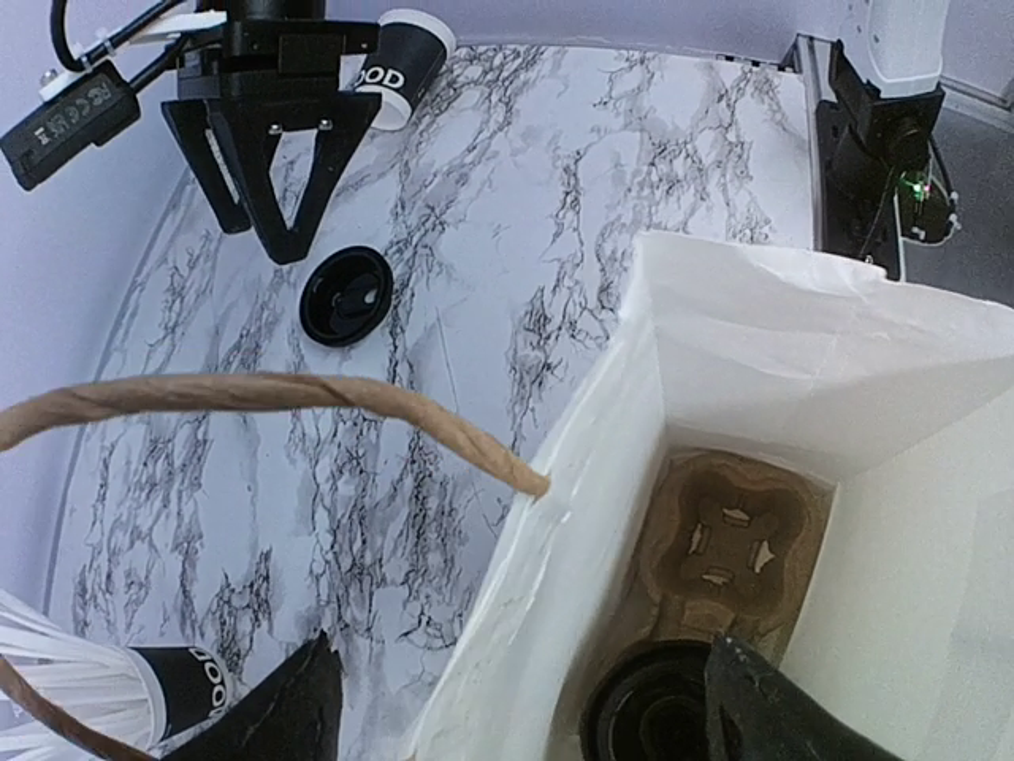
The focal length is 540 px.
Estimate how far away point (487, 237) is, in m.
0.437
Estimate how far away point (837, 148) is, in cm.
36.0
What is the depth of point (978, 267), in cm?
34.9
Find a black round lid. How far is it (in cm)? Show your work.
Pixel: (346, 294)
Edges: (308, 336), (384, 260)
Span in pixels = sqrt((384 - 308)^2 + (336 - 260)^2) = 107 px
True span: about 8.9 cm
Depth = focal length * true span / span in pixels = 540 * 8.9 / 107 = 44.9 cm
